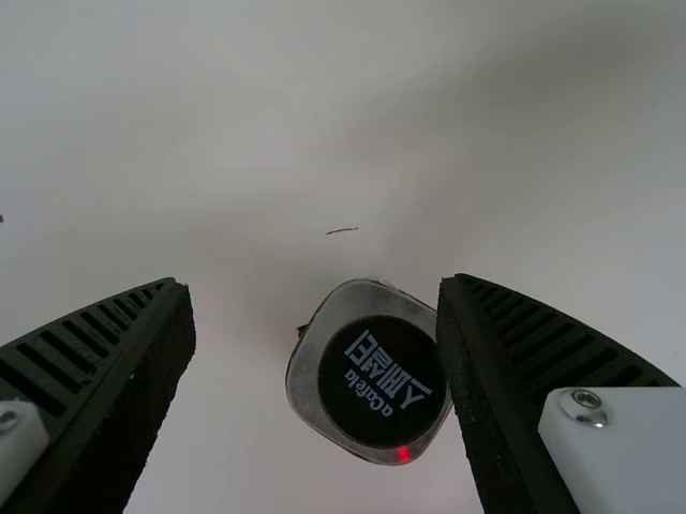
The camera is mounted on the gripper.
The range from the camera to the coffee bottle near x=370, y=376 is 12.2cm.
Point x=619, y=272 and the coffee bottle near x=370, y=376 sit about 25.1cm from each other.
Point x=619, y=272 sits 28.9cm from the camera.
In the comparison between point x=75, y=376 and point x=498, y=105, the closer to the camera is point x=75, y=376.
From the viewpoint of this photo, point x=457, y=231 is 29.9cm away.
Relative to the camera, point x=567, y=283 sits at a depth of 28.9cm.
